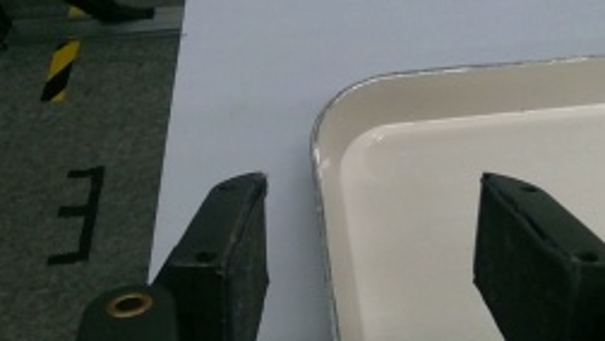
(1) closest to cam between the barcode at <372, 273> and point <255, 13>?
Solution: I'd need a view that shows the barcode, and this one doesn't.
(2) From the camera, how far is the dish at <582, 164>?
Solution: around 0.170 meters
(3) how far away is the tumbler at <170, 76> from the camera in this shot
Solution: No tumbler in view, so I can't say.
